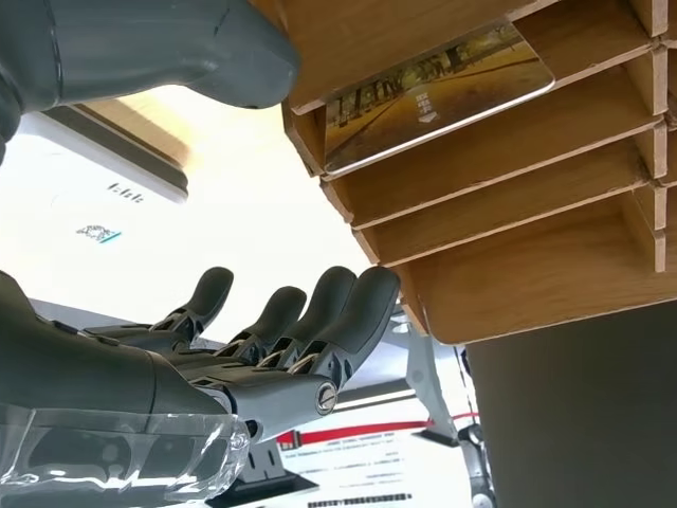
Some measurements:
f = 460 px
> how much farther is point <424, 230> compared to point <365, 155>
Approx. 7.6 cm.
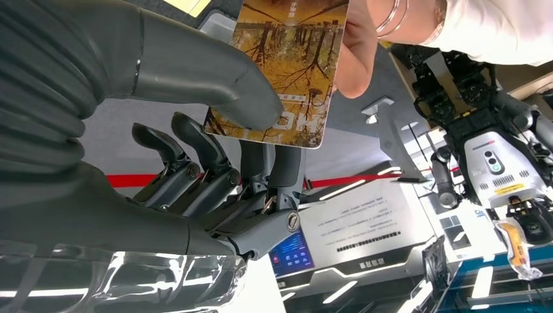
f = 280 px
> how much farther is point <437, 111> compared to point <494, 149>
Approx. 24.0 cm.
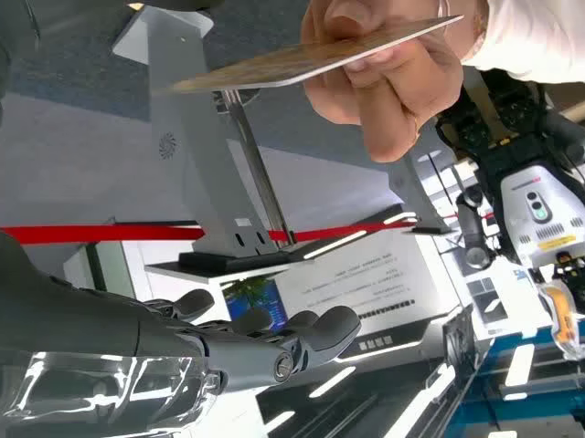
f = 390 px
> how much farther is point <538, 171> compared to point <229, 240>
Approx. 36.8 cm.
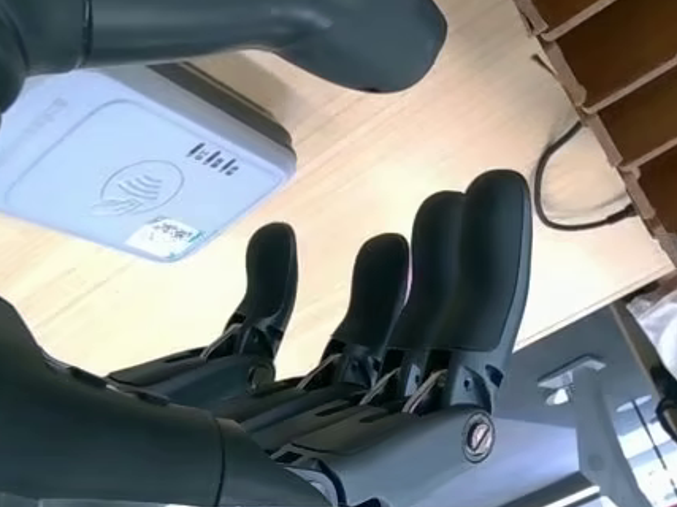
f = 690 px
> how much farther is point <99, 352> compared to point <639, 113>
Approx. 26.7 cm.
